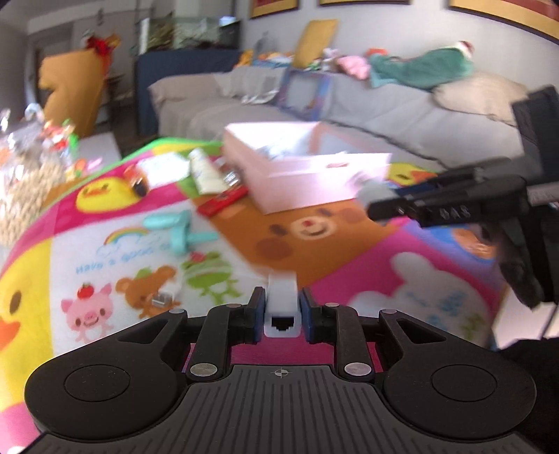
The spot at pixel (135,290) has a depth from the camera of 197 millimetres.
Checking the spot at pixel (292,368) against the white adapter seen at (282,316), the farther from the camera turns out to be the white adapter seen at (282,316).
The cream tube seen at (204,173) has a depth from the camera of 366 millimetres.
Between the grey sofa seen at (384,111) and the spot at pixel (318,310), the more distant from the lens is the grey sofa seen at (384,111).
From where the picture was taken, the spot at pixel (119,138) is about 2365 millimetres away.
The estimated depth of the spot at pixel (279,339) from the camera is 178 millimetres.
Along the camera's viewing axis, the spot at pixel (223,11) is 2107 millimetres out.
